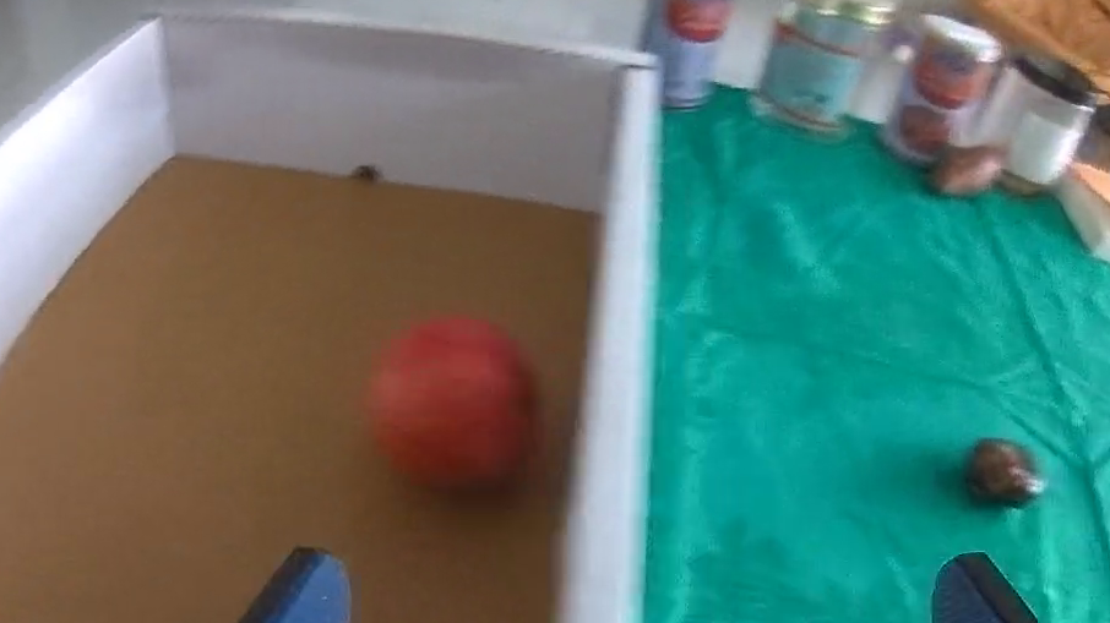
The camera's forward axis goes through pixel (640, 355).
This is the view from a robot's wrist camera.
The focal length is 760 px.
<question>What is the camera-relative position of the smooth round red apple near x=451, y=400, in cm, with the axes x right, y down, z forward?</question>
<answer>(-6.5, 1.9, 26.2)</answer>
